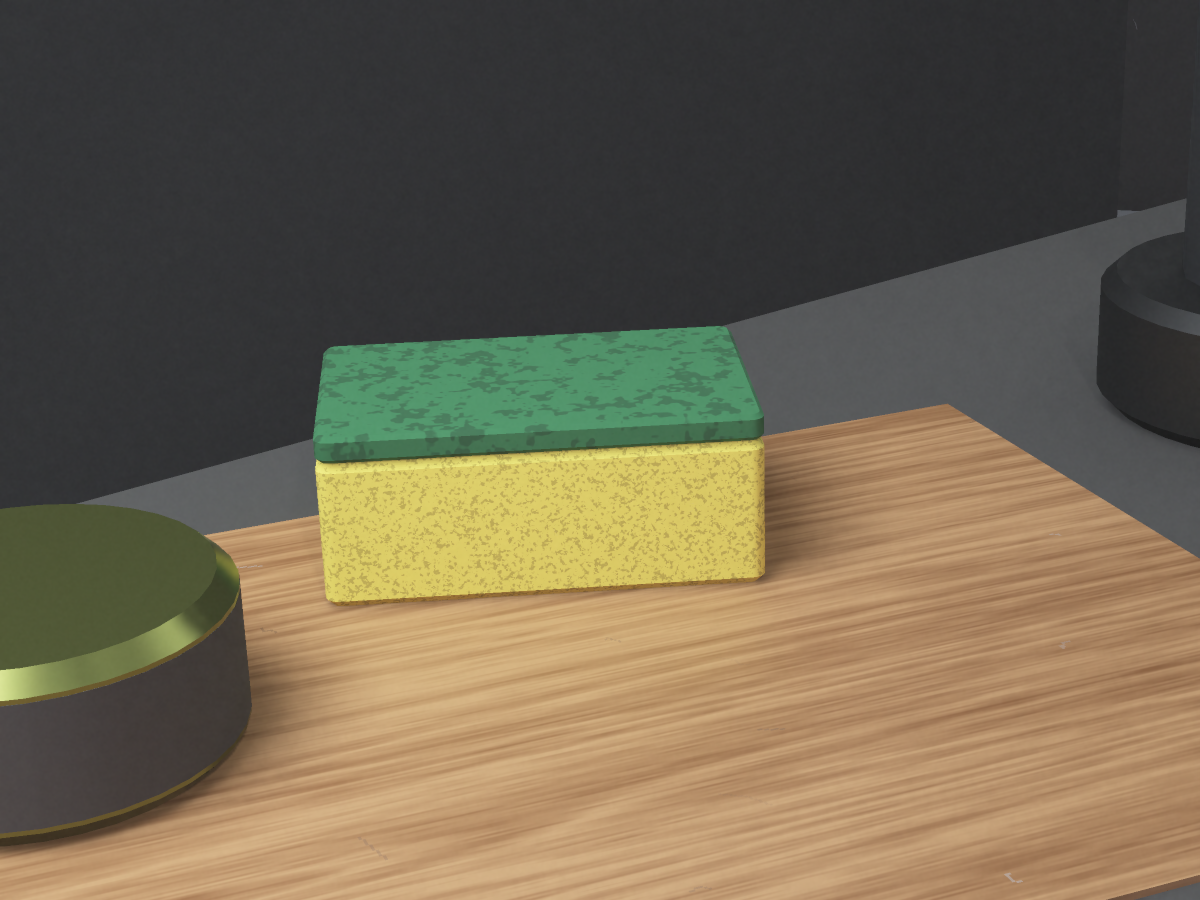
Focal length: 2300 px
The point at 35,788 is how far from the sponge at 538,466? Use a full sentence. The 3D distance between the sponge at 538,466 and the point at 35,788 comes to 13.6cm.
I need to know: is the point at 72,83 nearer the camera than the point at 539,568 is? no
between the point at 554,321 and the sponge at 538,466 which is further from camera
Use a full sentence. Of the point at 554,321 and the sponge at 538,466, the more distant from the viewpoint is the point at 554,321.
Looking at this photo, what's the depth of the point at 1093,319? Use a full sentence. In this image, the depth of the point at 1093,319 is roughly 67.9cm.
